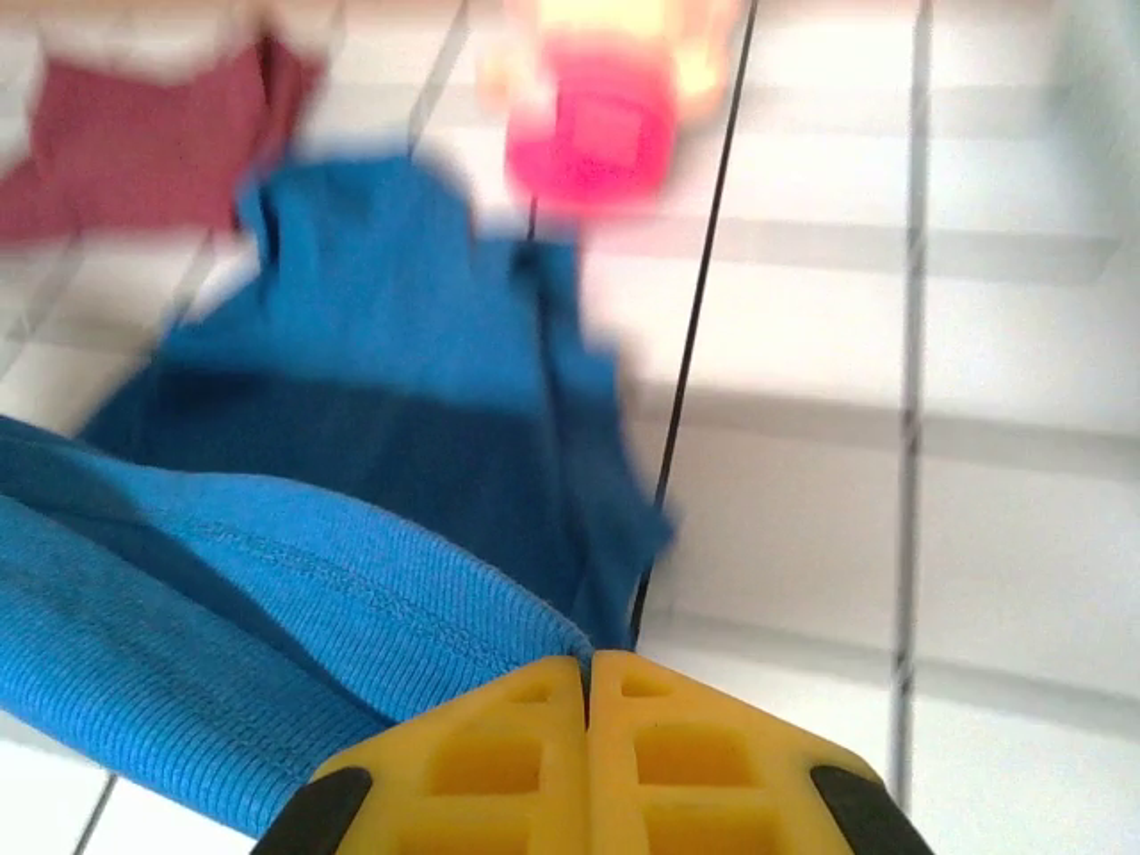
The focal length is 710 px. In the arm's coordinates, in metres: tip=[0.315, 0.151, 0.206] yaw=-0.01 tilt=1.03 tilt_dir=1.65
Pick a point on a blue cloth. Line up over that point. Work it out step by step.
Blue cloth: pixel (440, 366)
Spot straight below the gripper: (665, 808)
Error right in the picture ≈ -0.089 m
Error up in the picture ≈ 0.186 m
Picture right, in the arm's axes = (cos(yaw), sin(yaw)) = (cos(-0.01), sin(-0.01)) = (1.000, -0.010)
Picture up, in the arm's axes = (-sin(yaw), cos(yaw)) = (0.010, 1.000)
Move = error right × picture right + error up × picture up = -0.089 × (1.000, -0.010) + 0.186 × (0.010, 1.000) = (-0.087, 0.187) m
New position = tip + move = (0.315, 0.151) + (-0.087, 0.187) = (0.228, 0.338) m
Length of the move = √((-0.087)² + 0.187²) = 0.206 m
Lined up before the move (within 0.02 m)? 0.206 ≥ 0.02, so no
